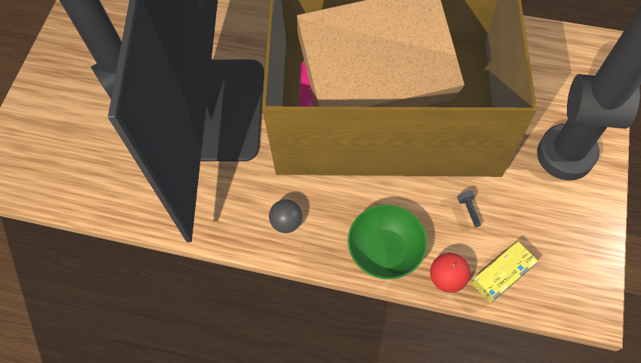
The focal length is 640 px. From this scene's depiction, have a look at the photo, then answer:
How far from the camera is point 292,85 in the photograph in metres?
1.214

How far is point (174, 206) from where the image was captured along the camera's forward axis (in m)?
0.879

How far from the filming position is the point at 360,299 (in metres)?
1.927

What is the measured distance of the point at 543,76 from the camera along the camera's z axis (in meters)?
1.210

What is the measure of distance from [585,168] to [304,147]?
18.96 inches

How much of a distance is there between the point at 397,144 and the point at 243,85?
351 millimetres

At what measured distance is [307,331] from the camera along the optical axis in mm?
1889

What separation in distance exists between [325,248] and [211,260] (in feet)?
0.645

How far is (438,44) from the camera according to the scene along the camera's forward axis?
39.33 inches

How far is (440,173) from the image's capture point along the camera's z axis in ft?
3.662

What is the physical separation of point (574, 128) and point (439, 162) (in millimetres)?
220

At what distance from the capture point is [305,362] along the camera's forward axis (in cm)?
185.1

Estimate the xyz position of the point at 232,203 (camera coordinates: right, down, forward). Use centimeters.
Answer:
(-15.4, 3.9, 111.5)

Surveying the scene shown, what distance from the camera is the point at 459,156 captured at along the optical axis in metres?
1.056

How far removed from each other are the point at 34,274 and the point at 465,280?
1.504 metres

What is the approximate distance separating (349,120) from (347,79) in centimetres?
7.0

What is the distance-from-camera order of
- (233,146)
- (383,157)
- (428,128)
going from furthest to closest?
1. (233,146)
2. (383,157)
3. (428,128)

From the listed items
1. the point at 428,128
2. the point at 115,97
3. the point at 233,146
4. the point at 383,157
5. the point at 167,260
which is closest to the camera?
the point at 115,97

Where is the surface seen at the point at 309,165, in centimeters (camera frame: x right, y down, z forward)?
(-1.9, -2.8, 109.9)

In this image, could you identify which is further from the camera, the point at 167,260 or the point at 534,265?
the point at 167,260

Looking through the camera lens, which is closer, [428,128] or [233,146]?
[428,128]

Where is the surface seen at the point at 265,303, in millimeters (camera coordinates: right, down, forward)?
(-166, 370, 1929)
